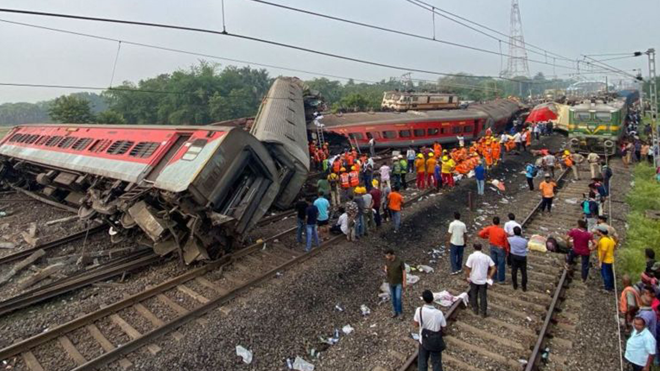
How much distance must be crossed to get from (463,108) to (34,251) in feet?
97.3

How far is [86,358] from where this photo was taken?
5.99 m

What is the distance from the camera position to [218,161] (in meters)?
8.20

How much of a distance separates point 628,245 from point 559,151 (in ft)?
43.5

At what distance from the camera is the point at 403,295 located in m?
7.73

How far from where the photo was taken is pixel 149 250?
32.1 feet

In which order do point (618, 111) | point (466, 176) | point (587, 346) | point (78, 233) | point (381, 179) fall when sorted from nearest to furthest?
point (587, 346)
point (78, 233)
point (381, 179)
point (466, 176)
point (618, 111)

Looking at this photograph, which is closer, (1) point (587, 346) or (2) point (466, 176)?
(1) point (587, 346)

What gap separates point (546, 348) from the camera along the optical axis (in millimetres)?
5961

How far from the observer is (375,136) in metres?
20.8

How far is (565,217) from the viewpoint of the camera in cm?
1177

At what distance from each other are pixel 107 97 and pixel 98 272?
6017 centimetres

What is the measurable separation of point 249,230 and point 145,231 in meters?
2.33

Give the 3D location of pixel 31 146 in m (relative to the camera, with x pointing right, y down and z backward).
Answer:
(-11.30, -1.48, -14.87)

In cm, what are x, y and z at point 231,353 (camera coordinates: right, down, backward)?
(-151, 258, -604)

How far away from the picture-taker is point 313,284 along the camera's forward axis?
7883 mm

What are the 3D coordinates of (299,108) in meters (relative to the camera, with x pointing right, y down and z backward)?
(-1.52, -3.83, -19.59)

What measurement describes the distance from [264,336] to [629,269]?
24.4 feet

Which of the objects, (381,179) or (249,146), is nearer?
(249,146)

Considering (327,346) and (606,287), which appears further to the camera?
(606,287)

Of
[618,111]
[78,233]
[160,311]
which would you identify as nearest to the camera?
[160,311]

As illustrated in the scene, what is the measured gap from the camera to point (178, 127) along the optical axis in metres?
9.91

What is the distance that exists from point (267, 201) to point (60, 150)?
26.8ft
